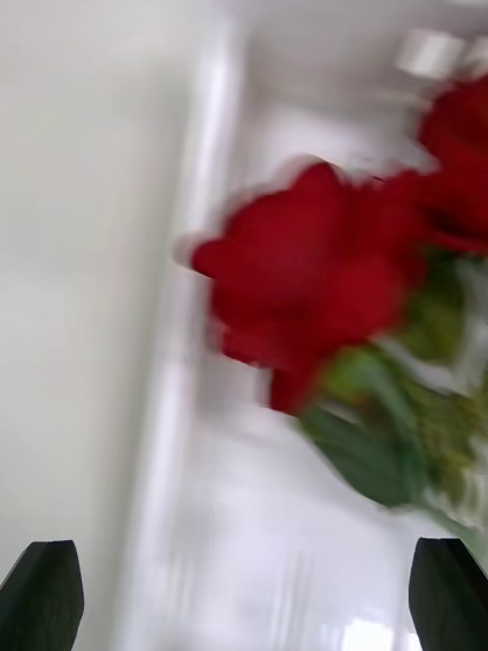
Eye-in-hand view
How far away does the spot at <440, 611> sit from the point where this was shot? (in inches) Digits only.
3.7
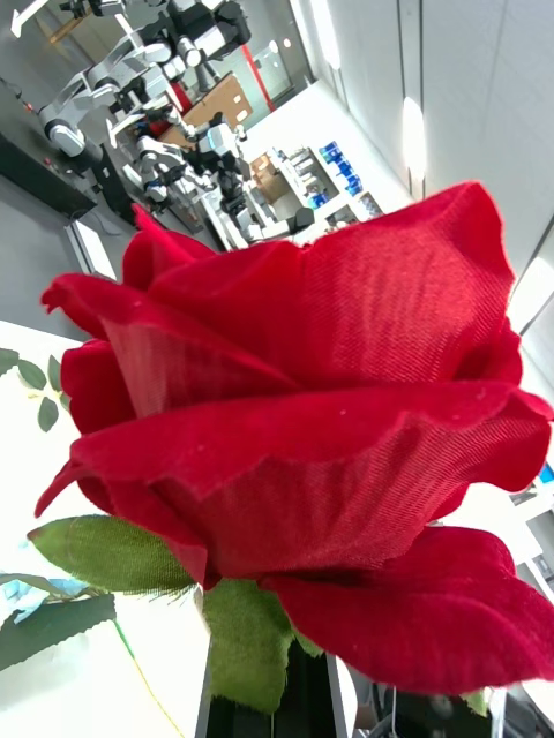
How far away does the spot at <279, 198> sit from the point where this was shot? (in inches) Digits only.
229.3
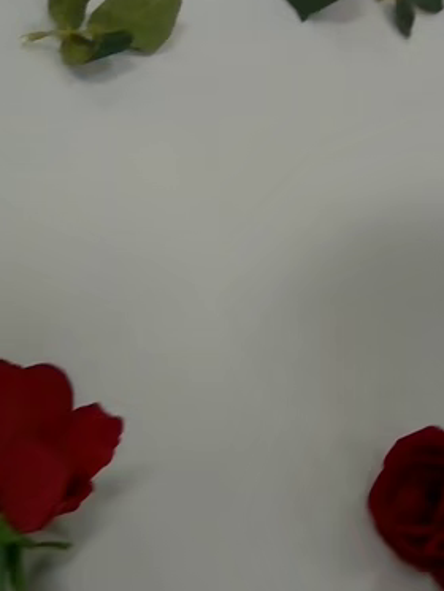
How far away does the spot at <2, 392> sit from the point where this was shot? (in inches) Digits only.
8.3
